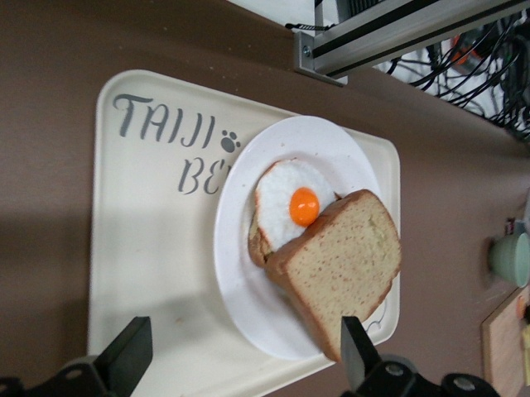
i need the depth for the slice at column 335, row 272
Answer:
From the lens, the slice at column 335, row 272 is about 11.5 inches away.
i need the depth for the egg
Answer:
From the lens, the egg is about 11.6 inches away.
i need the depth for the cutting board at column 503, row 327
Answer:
From the lens, the cutting board at column 503, row 327 is about 27.7 inches away.
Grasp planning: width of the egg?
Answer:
The real width of the egg is roughly 2.5 inches.
